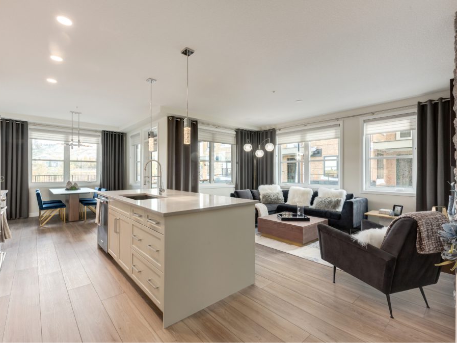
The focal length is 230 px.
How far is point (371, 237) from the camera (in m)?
2.086
